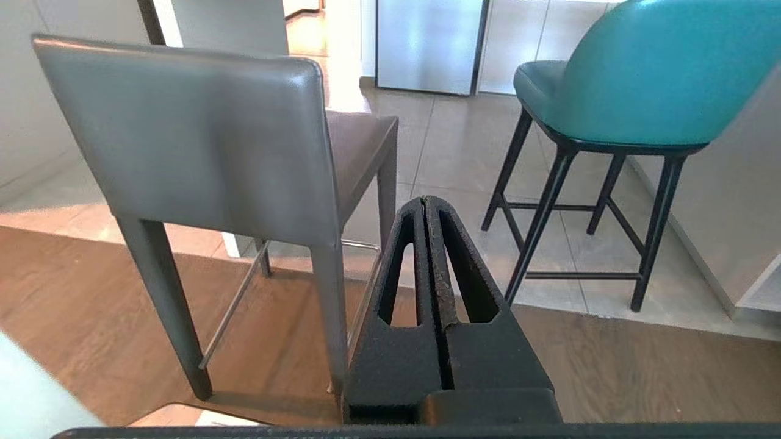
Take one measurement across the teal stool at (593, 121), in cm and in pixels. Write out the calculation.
Actual span ≈ 47.9 cm
Opposite edges: (514, 77), (681, 172)
Apparent span = √((681 - 514)² + (172 - 77)²) = 192 px
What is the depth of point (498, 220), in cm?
154.9
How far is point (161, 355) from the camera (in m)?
1.027
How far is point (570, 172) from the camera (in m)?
1.842
